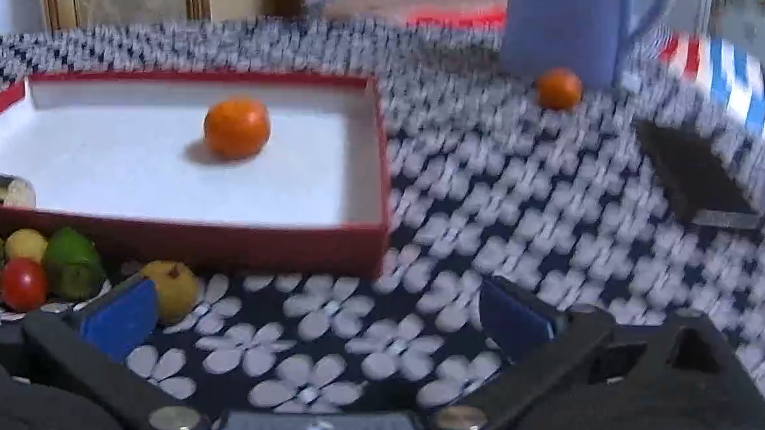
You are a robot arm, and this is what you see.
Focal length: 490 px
1. Adding atmospheric haze in post, where far objects fade toward gray, which of the tall blue jug or the red tomato at <25, 284> would fade more toward gray?
The tall blue jug
2. Which would need the larger protective sleeve, the tall blue jug or the small orange at <236, 125>?
The tall blue jug
3. If the picture were mirrored vertically, on which side of the tall blue jug would the small orange at <236, 125> show up, left or right?
Left
4. Which of the red tomato at <25, 284> or the small orange at <236, 125> would a right-to-left scan of the image pass over first?
The small orange
5. Would 'it's to the right of the tall blue jug' be a correct hint for locating the red tomato at <25, 284> in this photo?
No
6. Which would less easily pass through a narrow gap, the tall blue jug or the small orange at <236, 125>?
The tall blue jug
